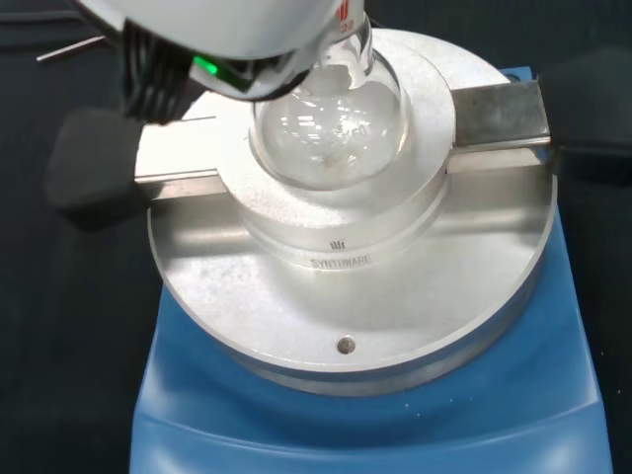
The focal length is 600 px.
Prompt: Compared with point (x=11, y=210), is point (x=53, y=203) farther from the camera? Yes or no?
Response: no

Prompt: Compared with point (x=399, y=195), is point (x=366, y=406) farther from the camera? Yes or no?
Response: yes

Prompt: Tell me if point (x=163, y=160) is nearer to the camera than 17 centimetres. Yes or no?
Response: no

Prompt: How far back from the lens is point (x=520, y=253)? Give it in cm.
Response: approximately 19.6 centimetres

